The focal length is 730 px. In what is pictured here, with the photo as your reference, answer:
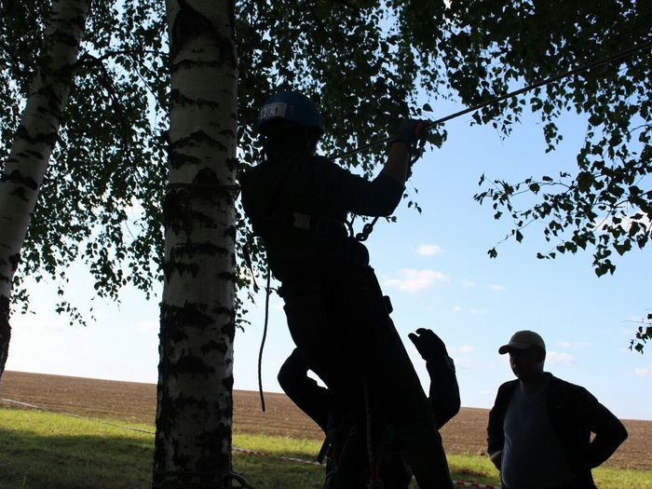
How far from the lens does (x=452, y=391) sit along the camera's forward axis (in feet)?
11.5

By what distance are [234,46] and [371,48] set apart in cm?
456

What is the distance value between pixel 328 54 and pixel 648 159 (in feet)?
12.8

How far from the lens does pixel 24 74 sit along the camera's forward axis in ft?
27.7

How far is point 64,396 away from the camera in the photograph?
1591 inches

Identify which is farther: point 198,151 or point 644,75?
point 644,75

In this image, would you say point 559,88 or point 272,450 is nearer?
point 559,88

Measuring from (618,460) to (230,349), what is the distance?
22.4m

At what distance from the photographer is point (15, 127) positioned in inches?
460

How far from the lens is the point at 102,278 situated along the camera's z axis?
1236cm

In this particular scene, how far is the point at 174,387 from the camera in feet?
10.1

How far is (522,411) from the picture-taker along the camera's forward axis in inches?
205

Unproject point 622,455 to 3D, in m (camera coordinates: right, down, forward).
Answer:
(10.63, 7.54, 26.08)

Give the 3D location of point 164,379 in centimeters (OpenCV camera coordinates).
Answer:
(-70, 58, 314)

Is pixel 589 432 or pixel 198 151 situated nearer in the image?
pixel 198 151

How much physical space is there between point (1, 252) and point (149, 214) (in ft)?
15.8

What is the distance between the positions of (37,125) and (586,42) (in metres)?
5.94

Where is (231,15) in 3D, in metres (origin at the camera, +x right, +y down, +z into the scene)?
(-0.48, -1.17, 3.70)

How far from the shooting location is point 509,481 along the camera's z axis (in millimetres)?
5168

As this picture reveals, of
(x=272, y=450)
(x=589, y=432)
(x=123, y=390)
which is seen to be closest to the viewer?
(x=589, y=432)

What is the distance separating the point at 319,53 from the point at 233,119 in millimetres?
4910

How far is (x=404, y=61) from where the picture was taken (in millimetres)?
9788

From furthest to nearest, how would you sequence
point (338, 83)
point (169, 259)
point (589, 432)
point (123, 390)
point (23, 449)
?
1. point (123, 390)
2. point (23, 449)
3. point (338, 83)
4. point (589, 432)
5. point (169, 259)
